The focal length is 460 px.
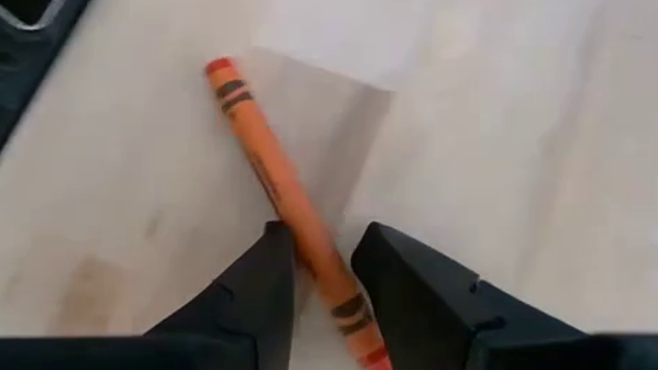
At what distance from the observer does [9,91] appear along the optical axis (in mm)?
90

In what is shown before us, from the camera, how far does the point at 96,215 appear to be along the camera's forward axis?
3.48 inches

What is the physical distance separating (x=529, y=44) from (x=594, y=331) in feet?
0.181

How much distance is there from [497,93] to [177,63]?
0.214 feet

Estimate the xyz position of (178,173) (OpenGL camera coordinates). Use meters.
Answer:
(-0.030, 0.002, -0.089)

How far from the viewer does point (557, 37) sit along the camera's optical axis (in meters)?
0.092

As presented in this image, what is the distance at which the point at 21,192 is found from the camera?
3.51 inches

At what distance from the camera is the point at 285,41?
93 mm

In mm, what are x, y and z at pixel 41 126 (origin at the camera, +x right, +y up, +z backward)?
(-60, 12, -91)

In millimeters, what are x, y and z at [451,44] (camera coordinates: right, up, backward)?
(24, 29, -92)

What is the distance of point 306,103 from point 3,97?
0.211 feet

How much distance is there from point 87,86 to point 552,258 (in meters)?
0.098

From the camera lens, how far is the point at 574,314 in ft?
0.280

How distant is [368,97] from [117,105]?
52mm

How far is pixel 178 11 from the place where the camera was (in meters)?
0.094

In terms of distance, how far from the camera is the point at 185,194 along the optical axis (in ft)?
0.291

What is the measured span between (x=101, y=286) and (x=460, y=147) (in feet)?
0.246

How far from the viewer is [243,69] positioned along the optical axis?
9.2 centimetres
